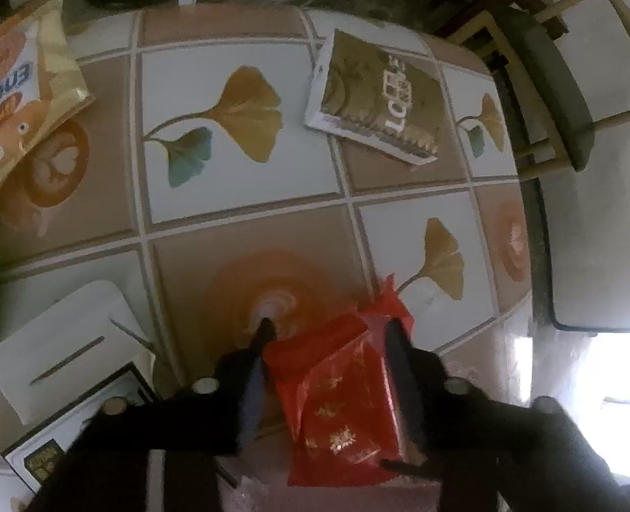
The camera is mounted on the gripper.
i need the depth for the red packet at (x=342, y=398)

4.5 in

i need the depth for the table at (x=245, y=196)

5.3 in

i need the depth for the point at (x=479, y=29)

17.9 in

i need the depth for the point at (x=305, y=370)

4.0 in

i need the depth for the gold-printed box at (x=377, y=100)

5.2 in

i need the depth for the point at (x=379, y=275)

6.1 in

